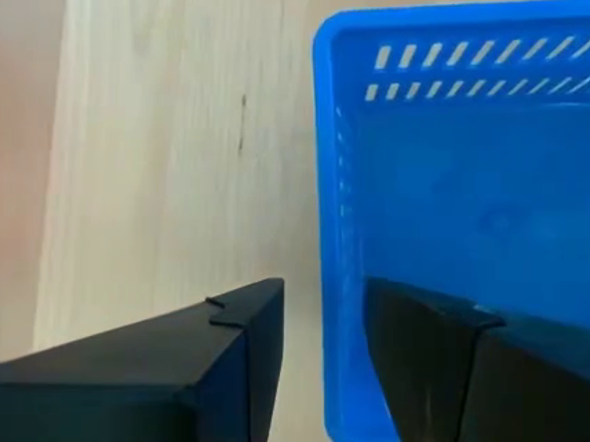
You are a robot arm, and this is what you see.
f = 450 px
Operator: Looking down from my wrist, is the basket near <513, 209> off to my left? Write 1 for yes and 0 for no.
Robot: 0
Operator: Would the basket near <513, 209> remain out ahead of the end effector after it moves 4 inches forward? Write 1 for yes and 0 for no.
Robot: 0
